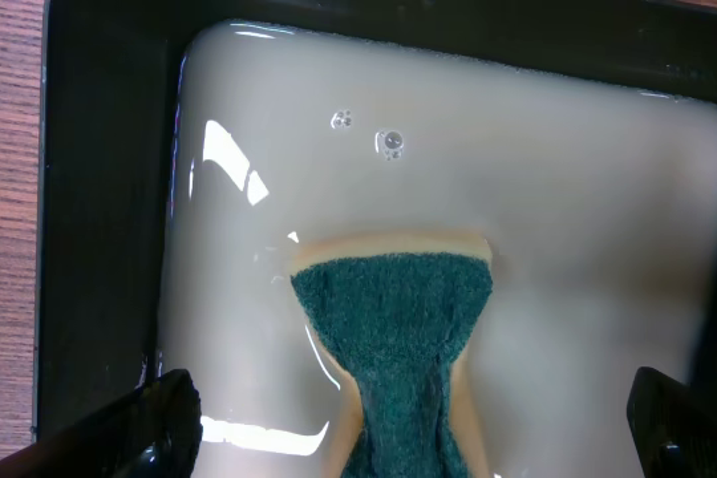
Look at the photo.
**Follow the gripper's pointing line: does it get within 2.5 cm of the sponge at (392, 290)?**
Yes.

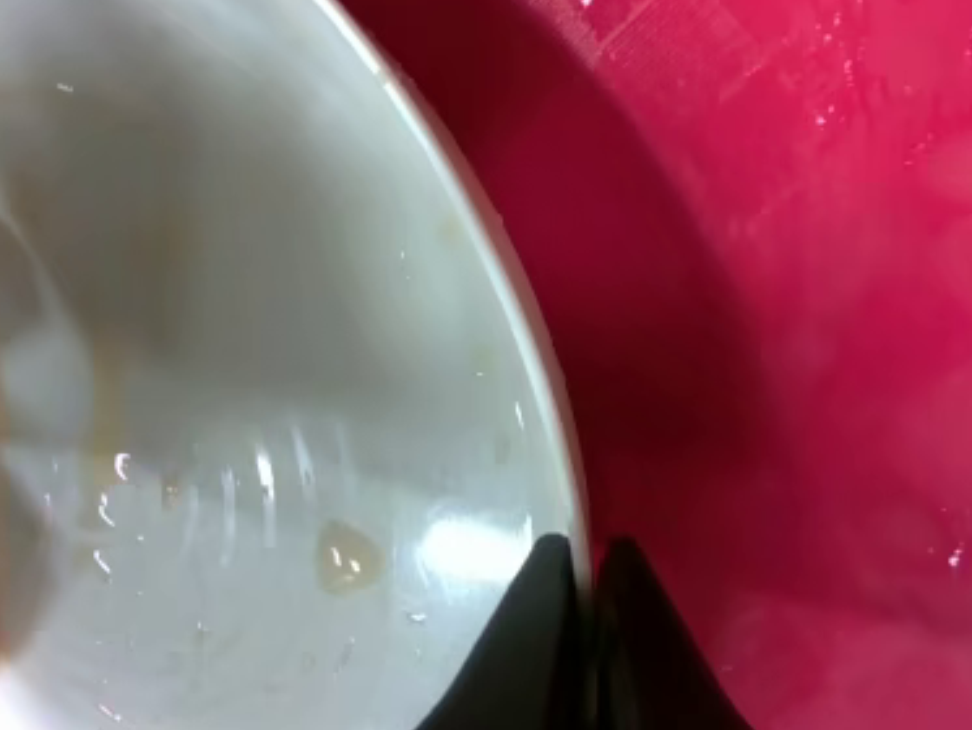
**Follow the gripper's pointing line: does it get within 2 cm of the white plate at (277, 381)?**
No.

